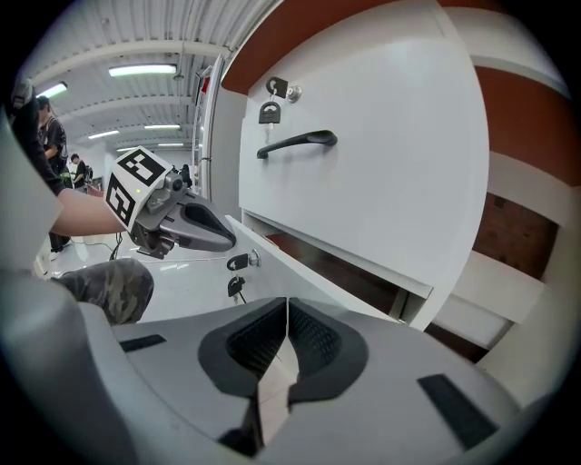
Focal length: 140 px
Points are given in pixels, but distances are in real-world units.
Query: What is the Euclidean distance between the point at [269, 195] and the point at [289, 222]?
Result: It's about 53 mm.
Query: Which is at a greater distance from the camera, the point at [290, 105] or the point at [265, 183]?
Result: I think the point at [265, 183].
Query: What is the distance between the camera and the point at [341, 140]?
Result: It's about 96 mm away.
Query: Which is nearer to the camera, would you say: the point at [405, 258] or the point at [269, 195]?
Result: The point at [405, 258], by the look of it.
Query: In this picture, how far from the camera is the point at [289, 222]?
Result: That's 160 mm.
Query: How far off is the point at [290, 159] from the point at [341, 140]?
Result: About 61 mm.
